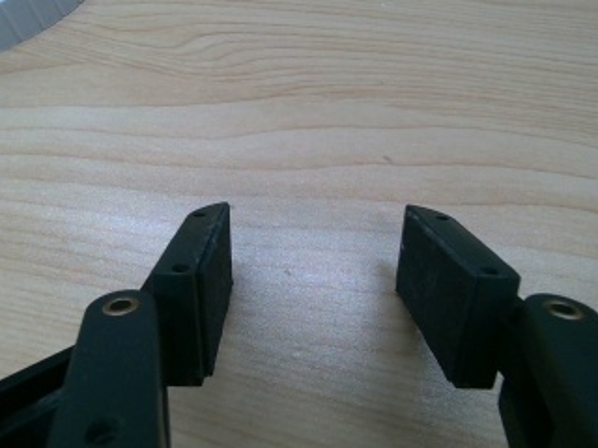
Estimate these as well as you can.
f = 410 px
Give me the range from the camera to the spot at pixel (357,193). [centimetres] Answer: Approximately 12.4 cm.
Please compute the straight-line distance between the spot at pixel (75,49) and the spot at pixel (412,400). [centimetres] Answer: Approximately 16.7 cm.
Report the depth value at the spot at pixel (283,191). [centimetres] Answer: Approximately 12.4 cm.
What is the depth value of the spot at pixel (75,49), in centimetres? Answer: Approximately 15.3 cm.
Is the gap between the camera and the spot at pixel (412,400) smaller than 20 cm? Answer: Yes.
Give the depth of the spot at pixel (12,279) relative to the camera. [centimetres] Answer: Approximately 10.6 cm.
